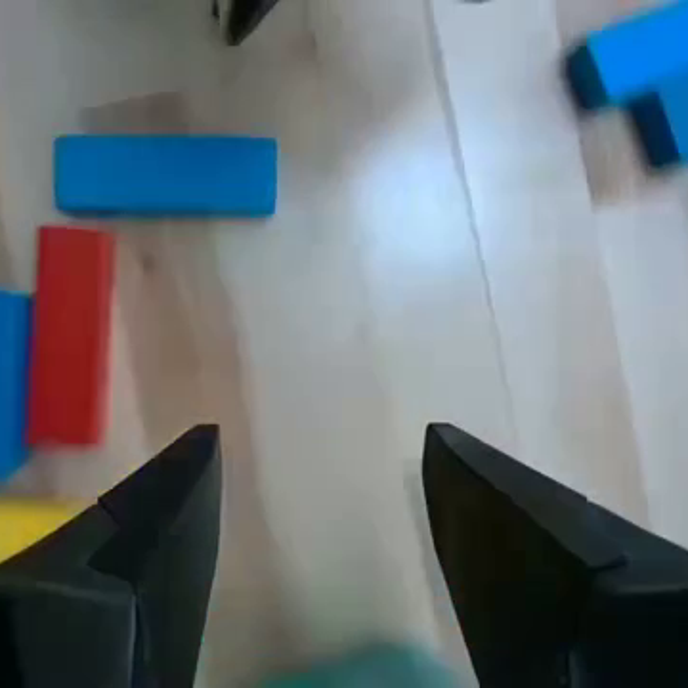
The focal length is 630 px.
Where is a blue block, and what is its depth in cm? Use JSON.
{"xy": [125, 174], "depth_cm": 20.5}
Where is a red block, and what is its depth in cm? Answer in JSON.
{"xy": [69, 344], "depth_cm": 20.7}
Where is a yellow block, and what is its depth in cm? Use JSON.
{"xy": [18, 522], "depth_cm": 21.0}
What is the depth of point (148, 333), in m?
0.222
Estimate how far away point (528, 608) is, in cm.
7.0
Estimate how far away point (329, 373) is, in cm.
22.4
